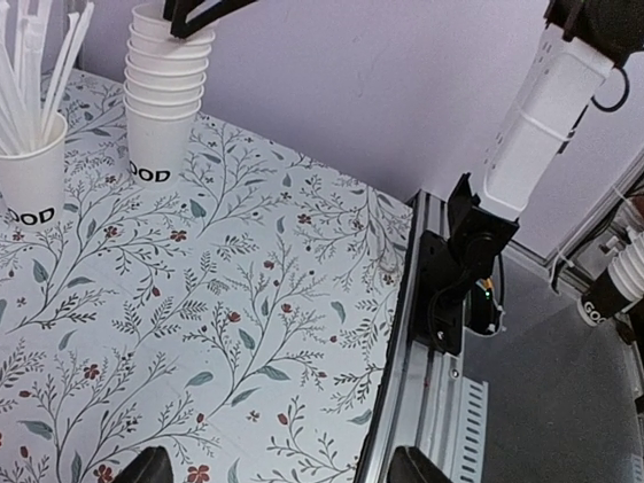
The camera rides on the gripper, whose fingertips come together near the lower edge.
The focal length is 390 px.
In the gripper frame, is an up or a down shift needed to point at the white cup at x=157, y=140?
In the gripper's own frame, the vertical direction toward the white cup at x=157, y=140 is up.

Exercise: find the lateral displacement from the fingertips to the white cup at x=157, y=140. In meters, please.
Roughly 0.137 meters to the left for the white cup at x=157, y=140.

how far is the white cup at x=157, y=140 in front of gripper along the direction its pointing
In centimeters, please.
About 36.3 centimeters.

